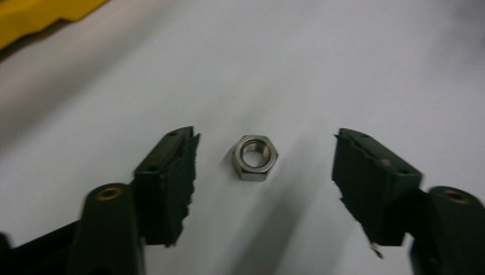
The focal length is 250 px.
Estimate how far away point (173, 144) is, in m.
0.083
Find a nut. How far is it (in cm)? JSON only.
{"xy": [252, 143], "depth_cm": 12.6}
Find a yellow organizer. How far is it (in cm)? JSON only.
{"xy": [28, 15], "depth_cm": 14.5}
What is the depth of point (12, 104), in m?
0.137
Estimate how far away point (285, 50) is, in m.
0.168
